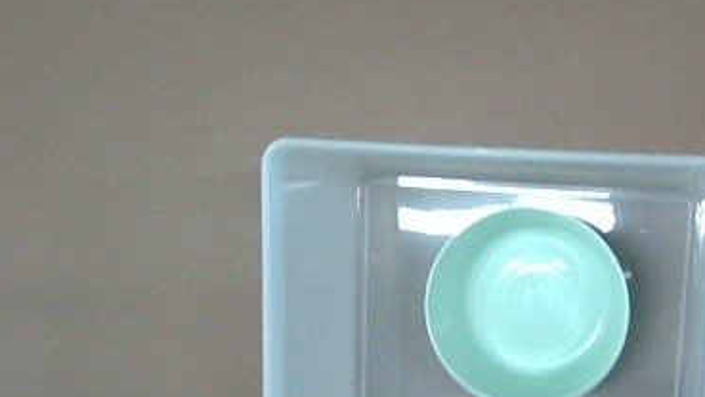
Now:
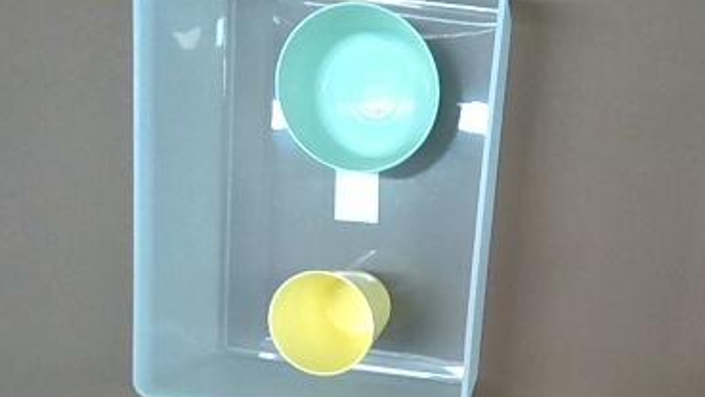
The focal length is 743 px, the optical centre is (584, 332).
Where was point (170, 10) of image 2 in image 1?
[304, 235]
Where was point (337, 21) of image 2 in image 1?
[493, 224]
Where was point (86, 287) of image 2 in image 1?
out of view
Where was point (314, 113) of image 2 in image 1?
[465, 330]
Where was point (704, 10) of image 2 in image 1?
out of view
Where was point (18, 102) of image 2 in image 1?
[125, 327]
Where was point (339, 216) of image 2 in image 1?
out of view
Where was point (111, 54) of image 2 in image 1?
[227, 268]
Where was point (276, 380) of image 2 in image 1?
out of view
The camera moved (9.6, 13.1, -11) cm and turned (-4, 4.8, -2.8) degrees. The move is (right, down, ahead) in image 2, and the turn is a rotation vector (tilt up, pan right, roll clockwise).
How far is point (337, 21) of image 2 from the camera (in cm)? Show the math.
In image 1: (493, 224)
Lens distortion: small
Corrected for the turn = (493, 224) rotated by (4, -4.8, 2.8) degrees = (434, 163)
Parallax in y = 163 - 21 = 142 px
Pixels from centre = 163 - 332 = -169 px
Depth = (focal length * move down - pixels from centre * move ahead) / parallax = (743 * 13.1 - (-169) * (-11)) / 142 = (9733.3 - 1859) / 142 = 7874.3 / 142 = 55.5 cm
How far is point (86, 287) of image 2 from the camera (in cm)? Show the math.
In image 1: out of view, so can't triangulate
Estimated depth ~ 61.6 cm
